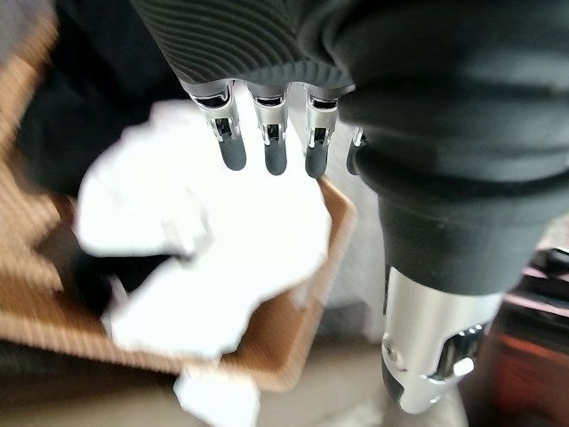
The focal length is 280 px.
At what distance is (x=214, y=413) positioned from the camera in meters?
0.337

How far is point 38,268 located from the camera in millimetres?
269

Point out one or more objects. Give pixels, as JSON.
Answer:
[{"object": "white cloth", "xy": [196, 240]}]

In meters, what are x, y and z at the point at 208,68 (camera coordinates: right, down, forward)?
(-0.027, -0.052, 0.089)

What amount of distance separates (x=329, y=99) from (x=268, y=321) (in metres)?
0.347

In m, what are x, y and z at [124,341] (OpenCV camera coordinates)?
(-0.151, 0.099, 0.249)

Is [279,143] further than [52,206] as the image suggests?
No

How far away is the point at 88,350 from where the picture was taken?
231 mm

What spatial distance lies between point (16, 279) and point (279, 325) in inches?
11.27

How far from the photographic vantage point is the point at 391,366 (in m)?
0.085

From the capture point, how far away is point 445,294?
6.2 centimetres

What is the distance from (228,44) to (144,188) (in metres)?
0.200

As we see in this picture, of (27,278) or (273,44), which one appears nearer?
(273,44)

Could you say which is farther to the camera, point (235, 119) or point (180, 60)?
point (235, 119)

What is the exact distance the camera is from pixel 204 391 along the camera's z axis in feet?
1.085

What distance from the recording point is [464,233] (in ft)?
0.172

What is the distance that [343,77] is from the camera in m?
0.085

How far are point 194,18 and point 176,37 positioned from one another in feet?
0.037
